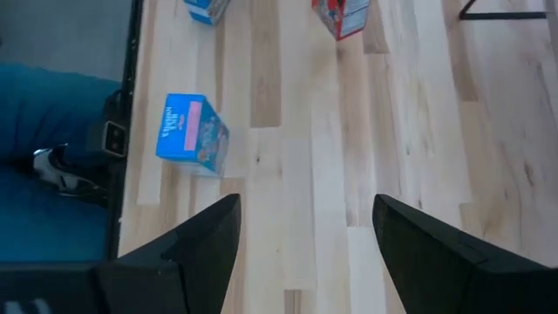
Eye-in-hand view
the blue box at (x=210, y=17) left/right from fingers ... Left: 13 centimetres
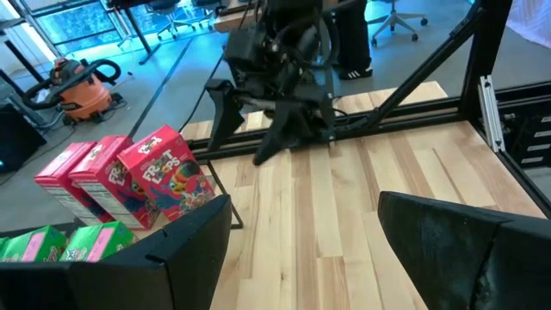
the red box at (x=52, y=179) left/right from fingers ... Left: 28 centimetres
